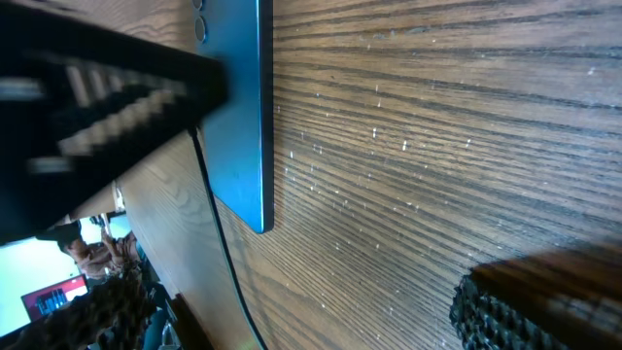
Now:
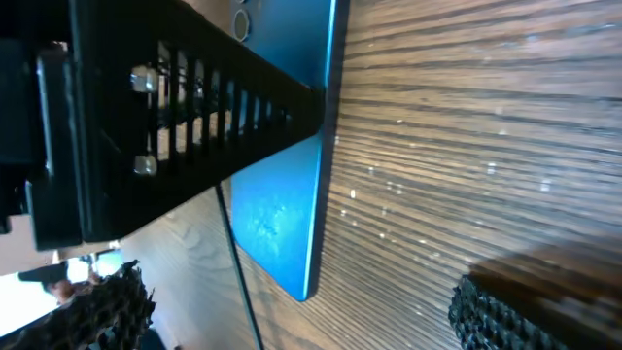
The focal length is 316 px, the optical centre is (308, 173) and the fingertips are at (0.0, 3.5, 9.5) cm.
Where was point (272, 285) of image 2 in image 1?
[241, 229]
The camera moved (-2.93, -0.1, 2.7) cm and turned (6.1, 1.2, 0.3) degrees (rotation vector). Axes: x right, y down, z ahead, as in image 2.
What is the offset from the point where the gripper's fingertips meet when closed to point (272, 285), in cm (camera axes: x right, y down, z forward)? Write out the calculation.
In image 1: (241, 229)
Lens distortion: small
Corrected for the turn = (241, 229) rotated by (-6.1, -1.2, -0.3) degrees = (233, 265)
Shift in x = 233 - 272 = -39 px
Pixels from centre = 233 - 308 = -75 px
Depth = (focal length * move right - pixels from centre * move ahead) / shift = (316 * (-2.93) - (-75) * 2.7) / (-39) = (-925.88 - (-202.5)) / (-39) = -723.38 / (-39) = 18.5 cm
Right of the camera = (x - centre x) * depth / focal length = (272 - 308) * 18.5 / 316 = -2.1 cm
Down from the camera = (y - centre y) * depth / focal length = (285 - 173) * 18.5 / 316 = 6.6 cm
From the fingertips = (right, down, depth) - fingertips = (-2.1, 6.6, 18.5) - (0.0, 3.5, 9.5) = (-2.1, 3.1, 9.0) cm
Between the fingers? no
